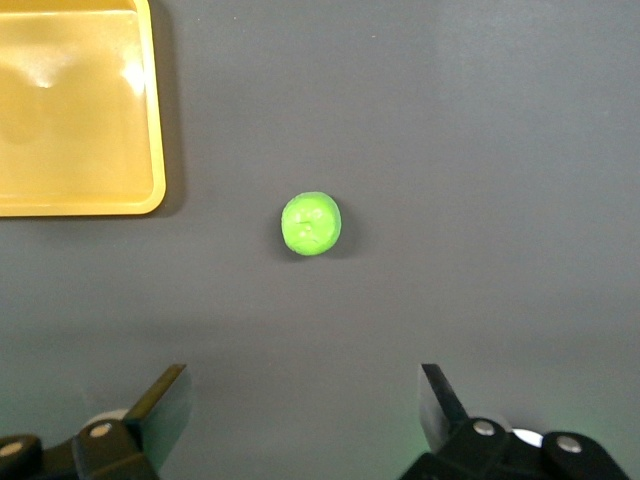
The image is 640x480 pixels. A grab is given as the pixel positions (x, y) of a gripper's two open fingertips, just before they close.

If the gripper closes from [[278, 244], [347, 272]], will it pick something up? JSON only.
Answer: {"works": false, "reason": "slips"}

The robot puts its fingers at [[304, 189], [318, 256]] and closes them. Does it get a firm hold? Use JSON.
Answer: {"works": true}

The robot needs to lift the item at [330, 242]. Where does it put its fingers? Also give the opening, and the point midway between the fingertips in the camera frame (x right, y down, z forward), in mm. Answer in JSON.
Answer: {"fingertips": [[275, 208], [346, 236]], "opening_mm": 90, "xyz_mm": [-13, -23, 458]}

